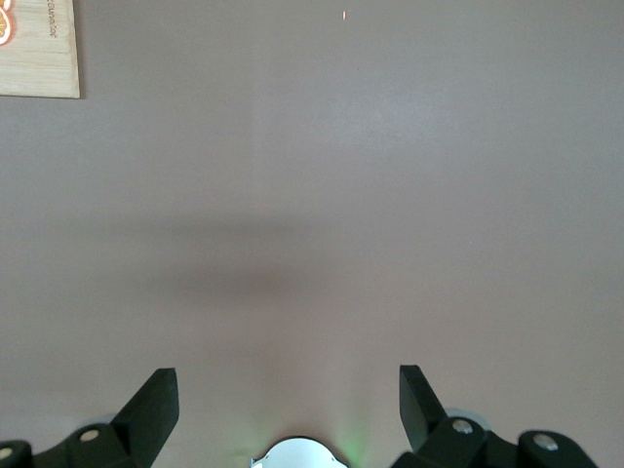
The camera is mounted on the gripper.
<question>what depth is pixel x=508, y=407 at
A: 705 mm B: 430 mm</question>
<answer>A: 705 mm</answer>
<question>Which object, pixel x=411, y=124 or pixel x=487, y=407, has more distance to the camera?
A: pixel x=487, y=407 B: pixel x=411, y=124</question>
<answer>A: pixel x=487, y=407</answer>
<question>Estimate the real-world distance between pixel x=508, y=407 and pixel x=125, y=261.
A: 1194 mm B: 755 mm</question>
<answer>B: 755 mm</answer>
